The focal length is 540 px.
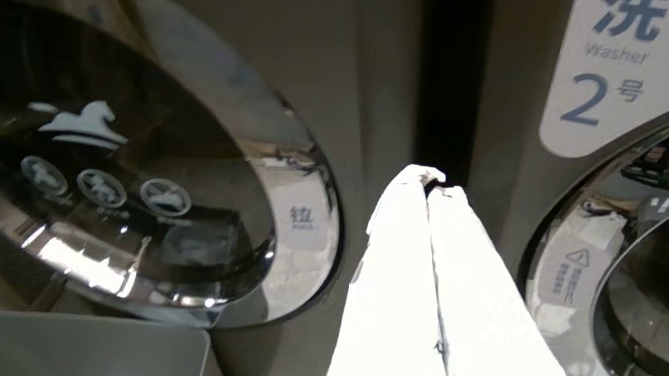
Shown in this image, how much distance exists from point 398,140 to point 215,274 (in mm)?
360

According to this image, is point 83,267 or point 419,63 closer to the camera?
point 419,63

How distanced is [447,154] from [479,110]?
5.8cm

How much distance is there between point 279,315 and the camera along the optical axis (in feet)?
2.19

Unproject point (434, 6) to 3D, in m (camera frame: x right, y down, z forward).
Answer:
(0.064, -0.115, 0.346)

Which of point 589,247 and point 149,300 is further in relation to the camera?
point 149,300

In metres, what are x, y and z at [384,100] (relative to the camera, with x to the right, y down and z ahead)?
(0.037, -0.064, 0.397)

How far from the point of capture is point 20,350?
893 millimetres

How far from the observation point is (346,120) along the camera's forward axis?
0.41 m

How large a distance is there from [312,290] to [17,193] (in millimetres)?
366

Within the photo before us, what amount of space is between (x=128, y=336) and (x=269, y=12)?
2.037 feet

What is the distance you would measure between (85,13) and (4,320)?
25.27 inches

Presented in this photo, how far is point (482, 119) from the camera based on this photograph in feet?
1.27

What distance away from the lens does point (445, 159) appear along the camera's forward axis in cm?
43.6

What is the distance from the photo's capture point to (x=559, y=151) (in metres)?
0.37

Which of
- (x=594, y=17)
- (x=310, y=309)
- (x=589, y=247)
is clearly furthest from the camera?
(x=310, y=309)

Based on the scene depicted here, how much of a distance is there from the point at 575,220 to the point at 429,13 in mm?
205

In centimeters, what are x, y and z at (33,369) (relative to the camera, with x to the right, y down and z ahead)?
(-49.8, 30.3, 91.0)

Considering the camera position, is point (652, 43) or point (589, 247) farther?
point (589, 247)

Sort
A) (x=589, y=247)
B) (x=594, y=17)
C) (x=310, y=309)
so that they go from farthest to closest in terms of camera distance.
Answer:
(x=310, y=309)
(x=589, y=247)
(x=594, y=17)

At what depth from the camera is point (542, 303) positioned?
50.8 centimetres

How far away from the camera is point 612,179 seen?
379mm

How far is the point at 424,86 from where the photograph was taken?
391 millimetres
